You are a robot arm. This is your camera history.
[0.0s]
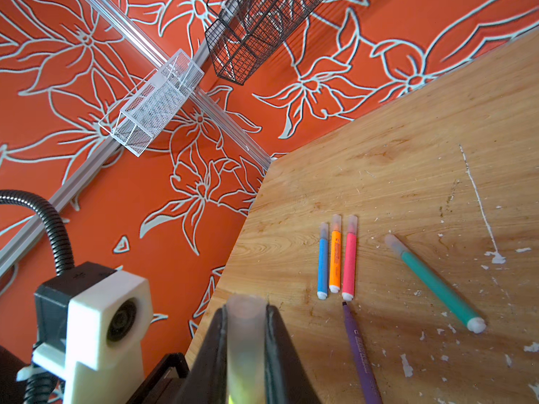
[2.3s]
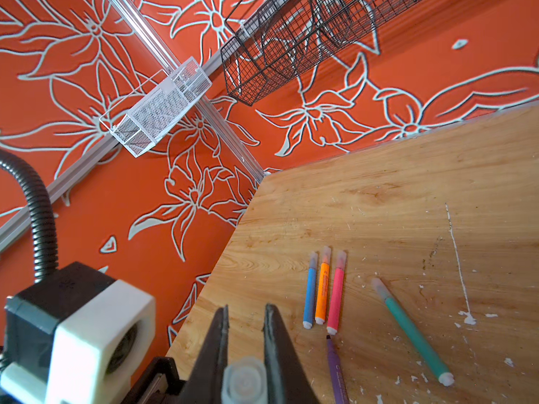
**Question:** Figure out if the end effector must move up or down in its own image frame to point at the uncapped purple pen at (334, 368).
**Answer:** Needs to go down.

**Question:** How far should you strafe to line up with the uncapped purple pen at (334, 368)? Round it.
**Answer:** About 5 inches to the right.

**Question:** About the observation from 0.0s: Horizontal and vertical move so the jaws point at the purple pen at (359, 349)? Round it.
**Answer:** Shift it 5 inches to the right and 8 inches down.

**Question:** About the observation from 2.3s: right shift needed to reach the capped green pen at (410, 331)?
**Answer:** yes

